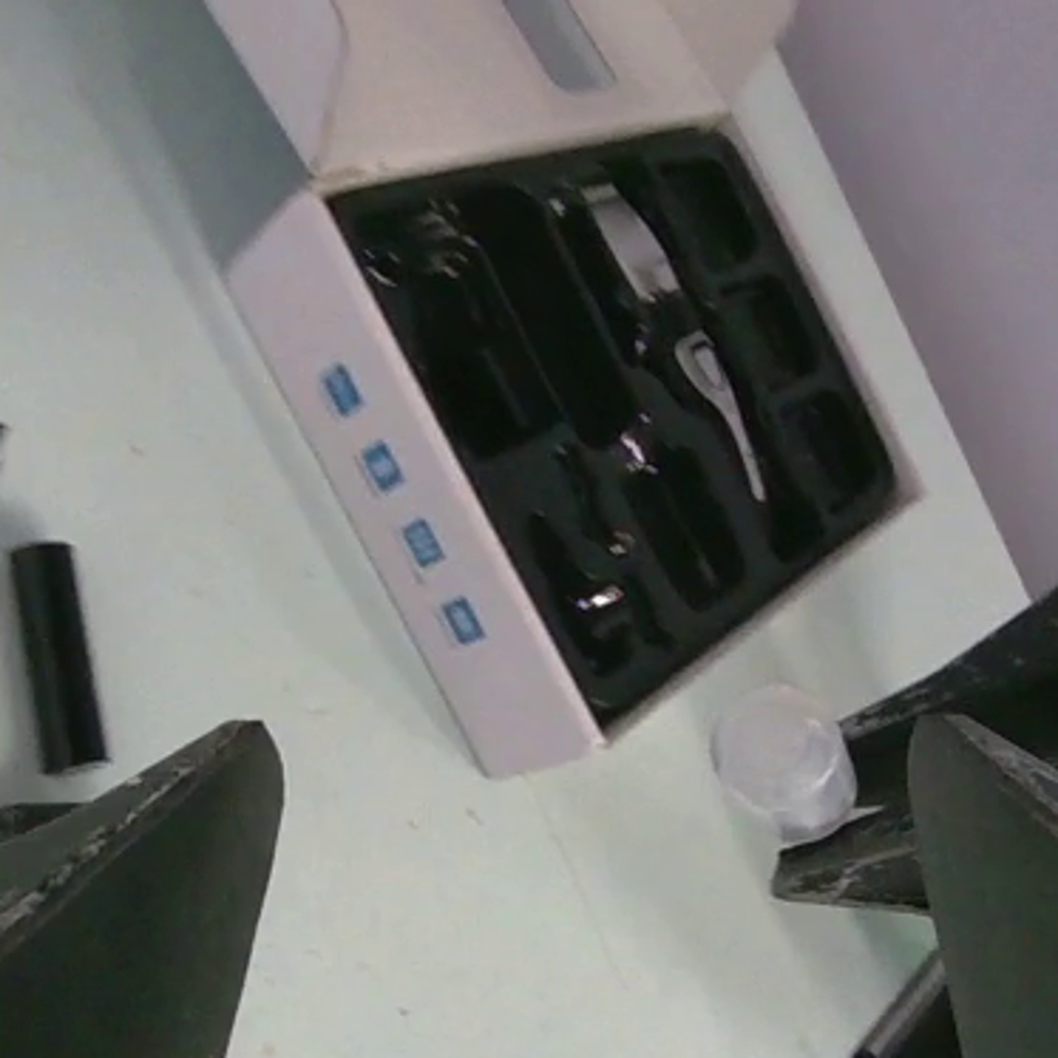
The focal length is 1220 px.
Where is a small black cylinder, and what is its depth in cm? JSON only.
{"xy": [69, 730], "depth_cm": 33.6}
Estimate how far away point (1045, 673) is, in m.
0.209
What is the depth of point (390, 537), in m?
0.425
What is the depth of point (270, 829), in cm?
14.6
